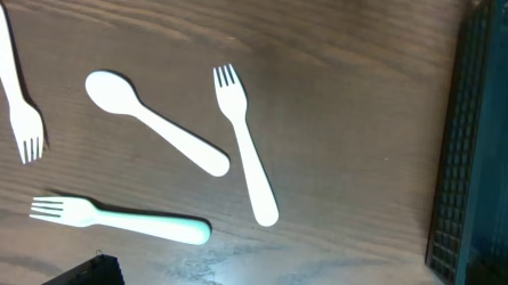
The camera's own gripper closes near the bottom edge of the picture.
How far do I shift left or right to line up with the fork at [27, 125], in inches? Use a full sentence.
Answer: To line the gripper up with the fork at [27, 125], it needs to move 9.7 inches to the left.
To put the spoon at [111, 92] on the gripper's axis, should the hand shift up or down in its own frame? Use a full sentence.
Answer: For pointing at the spoon at [111, 92], the required vertical shift in the gripper frame is down.
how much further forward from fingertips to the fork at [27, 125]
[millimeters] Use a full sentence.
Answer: Counting only the direction the gripper points, the fork at [27, 125] is ahead of the jaw tips by 246 millimeters.
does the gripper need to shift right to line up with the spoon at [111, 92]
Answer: Nope.
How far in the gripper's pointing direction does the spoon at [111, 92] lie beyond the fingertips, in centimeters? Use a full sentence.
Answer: The forward offset of the spoon at [111, 92] from the gripper's fingertips along the gripper's pointing direction is 26.6 centimeters.
